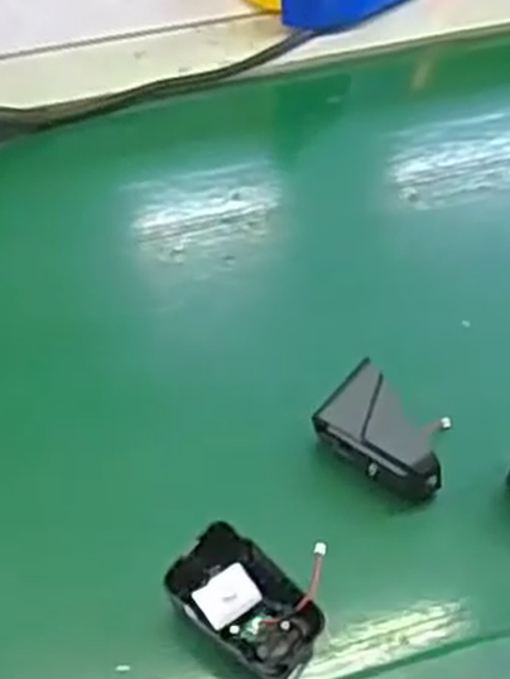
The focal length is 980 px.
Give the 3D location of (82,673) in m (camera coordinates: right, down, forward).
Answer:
(-0.183, 0.352, 0.997)

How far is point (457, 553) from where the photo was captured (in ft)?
1.596

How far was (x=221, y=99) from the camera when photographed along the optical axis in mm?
694

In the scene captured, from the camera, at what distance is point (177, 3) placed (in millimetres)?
726

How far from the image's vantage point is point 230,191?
615mm

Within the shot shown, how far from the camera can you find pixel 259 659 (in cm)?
42.1

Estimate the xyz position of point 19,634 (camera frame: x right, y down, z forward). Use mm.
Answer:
(-248, 309, 999)

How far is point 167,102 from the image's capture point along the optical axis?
676 millimetres

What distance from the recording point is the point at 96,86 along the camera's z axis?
65.7 cm

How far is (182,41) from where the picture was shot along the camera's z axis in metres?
0.691

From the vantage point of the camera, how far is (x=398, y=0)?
708mm

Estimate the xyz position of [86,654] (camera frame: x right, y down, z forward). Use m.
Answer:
(-0.182, 0.338, 1.017)

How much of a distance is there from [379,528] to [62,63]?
13.94 inches
